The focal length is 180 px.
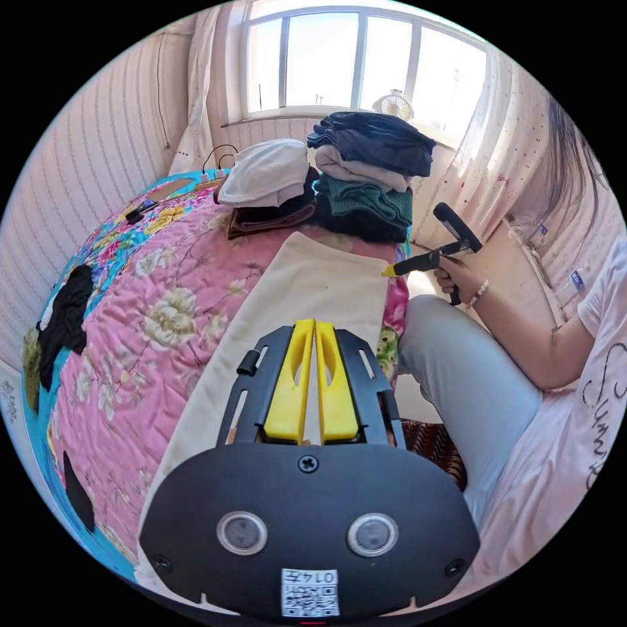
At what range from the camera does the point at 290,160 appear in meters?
0.362

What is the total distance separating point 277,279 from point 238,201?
0.822 ft

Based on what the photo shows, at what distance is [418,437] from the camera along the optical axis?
449 mm

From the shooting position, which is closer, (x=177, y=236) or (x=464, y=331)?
(x=464, y=331)

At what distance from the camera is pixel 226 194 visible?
1.225ft

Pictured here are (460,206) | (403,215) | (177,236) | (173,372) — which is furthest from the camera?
(460,206)

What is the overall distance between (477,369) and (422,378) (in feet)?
0.425

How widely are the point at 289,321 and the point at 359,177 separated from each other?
40.2 cm

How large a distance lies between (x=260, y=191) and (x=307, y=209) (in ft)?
0.479

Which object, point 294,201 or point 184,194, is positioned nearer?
point 294,201

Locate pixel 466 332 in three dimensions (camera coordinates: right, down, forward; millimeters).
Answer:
(300, 25, 294)

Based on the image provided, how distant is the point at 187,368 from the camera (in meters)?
0.297

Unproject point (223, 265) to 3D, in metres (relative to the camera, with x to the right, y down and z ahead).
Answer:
(-0.244, -0.142, 0.432)

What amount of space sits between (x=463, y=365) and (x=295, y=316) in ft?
1.096

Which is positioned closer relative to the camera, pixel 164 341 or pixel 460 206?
pixel 164 341

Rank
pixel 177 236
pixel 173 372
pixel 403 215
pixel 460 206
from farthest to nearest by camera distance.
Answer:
pixel 460 206, pixel 177 236, pixel 403 215, pixel 173 372

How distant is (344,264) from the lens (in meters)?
0.404

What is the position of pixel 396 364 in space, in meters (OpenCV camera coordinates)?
(0.165, 0.093, 0.352)

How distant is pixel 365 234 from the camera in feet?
1.594

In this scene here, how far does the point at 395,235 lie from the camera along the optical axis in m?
0.475

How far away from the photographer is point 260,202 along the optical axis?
41.4 cm

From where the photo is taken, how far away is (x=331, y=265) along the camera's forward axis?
0.402 m

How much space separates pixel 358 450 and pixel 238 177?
589 millimetres
